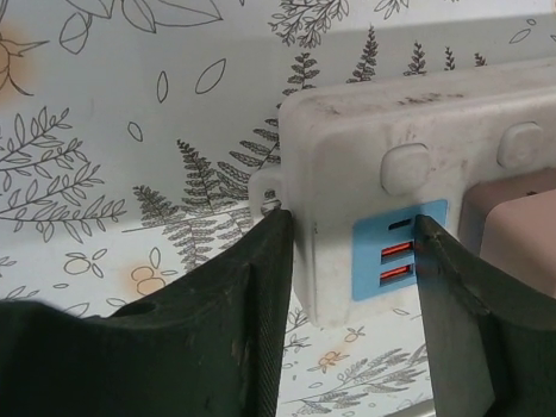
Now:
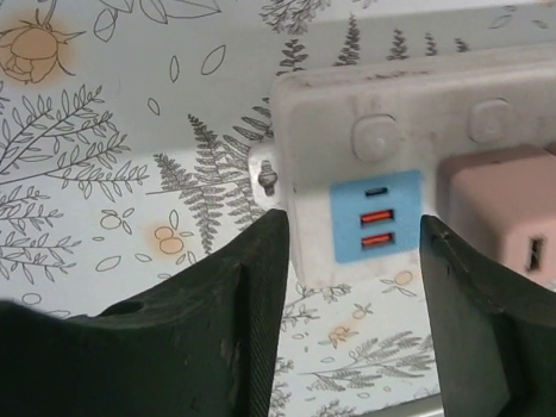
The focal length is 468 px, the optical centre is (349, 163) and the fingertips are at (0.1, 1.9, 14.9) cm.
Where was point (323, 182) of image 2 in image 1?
[347, 219]
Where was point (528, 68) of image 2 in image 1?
out of view
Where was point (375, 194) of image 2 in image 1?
[399, 227]
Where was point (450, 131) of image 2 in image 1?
[481, 158]
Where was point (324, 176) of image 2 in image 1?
[348, 213]
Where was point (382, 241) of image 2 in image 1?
[400, 273]
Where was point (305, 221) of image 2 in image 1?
[324, 261]
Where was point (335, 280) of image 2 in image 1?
[349, 319]
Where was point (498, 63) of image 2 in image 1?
[530, 84]
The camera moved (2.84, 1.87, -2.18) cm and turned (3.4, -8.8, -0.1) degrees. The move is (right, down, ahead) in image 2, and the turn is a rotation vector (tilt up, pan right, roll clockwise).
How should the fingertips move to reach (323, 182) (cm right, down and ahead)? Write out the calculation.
Match in image 1: (347, 219)
Lens distortion: small
With the camera's turn undone = (347, 219) rotated by (-3.4, 8.8, 0.1) degrees = (420, 248)
Parallax in x = 420 - 323 = 97 px
Pixels from centre = 420 - 349 = 71 px
Depth = (focal length · move right - pixels from centre · move ahead) / parallax = (468 · 2.84 - 71 · (-2.18)) / 97 = (1329.12 - (-154.78)) / 97 = 1483.9 / 97 = 15.3 cm
Right of the camera = (x - centre x) · depth / focal length = (323 - 349) · 15.3 / 468 = -0.8 cm
Down from the camera = (y - centre y) · depth / focal length = (182 - 163) · 15.3 / 468 = 0.6 cm
From the fingertips = (right, down, depth) - fingertips = (-0.8, 0.6, 15.3) - (0.1, 1.9, 14.9) = (-0.9, -1.3, 0.4) cm
Between the fingers? maybe
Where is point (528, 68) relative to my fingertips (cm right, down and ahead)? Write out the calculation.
Match in image 1: out of view, so can't triangulate
Estimated depth ≈ 16.0 cm
Right of the camera = (x - centre x) · depth / focal length = (528 - 349) · 16.0 / 468 = 6.1 cm
Down from the camera = (y - centre y) · depth / focal length = (68 - 163) · 16.0 / 468 = -3.2 cm
From the fingertips = (right, down, depth) - fingertips = (6.1, -3.2, 16.0) - (0.1, 1.9, 14.9) = (6.0, -5.1, 1.1) cm
Between the fingers? no
